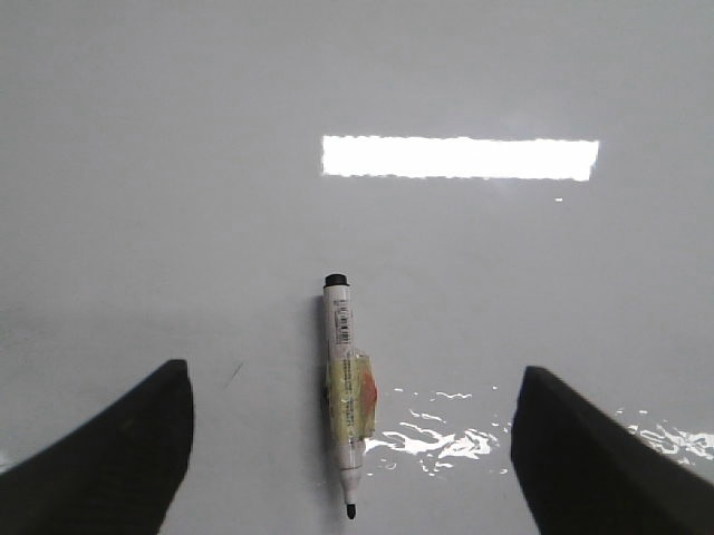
Relative to the camera, the marker at <350, 383> sits at a depth of 30.6 cm.
